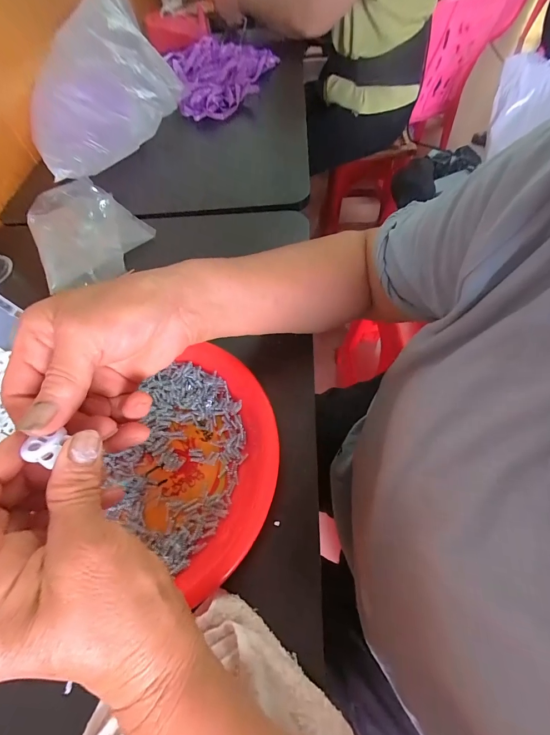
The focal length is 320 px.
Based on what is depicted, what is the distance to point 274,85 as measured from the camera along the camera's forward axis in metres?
0.72

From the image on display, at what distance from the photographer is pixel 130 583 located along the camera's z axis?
0.14 metres

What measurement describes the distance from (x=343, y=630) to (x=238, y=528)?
0.23 m

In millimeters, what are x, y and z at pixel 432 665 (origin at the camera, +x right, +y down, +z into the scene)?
(106, 202, 226)

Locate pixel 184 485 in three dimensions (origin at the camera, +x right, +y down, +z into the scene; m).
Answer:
(-0.077, 0.099, 0.270)

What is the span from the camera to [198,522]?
256 mm

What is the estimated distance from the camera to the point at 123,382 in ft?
0.74

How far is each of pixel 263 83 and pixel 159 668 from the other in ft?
3.11

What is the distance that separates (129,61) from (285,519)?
2.324 ft

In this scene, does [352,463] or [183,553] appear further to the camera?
[352,463]

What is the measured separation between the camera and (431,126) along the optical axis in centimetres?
188.4

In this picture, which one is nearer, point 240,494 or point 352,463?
point 240,494

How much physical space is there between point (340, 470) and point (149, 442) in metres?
0.25

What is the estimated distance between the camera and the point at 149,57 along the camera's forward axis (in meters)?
0.54

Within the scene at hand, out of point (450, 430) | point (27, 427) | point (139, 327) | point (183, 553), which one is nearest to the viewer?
point (27, 427)

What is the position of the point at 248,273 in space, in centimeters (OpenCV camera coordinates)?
(-2.2, -7.5, 25.4)

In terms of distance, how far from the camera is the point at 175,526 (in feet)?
0.83

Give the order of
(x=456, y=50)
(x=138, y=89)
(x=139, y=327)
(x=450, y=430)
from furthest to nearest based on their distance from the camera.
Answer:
1. (x=456, y=50)
2. (x=138, y=89)
3. (x=450, y=430)
4. (x=139, y=327)

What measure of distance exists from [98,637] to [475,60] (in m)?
2.21

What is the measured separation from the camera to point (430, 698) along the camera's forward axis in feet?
0.77

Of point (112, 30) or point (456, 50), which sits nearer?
point (112, 30)

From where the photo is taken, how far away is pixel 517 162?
0.18 meters

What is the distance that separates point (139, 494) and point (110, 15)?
2.393 ft
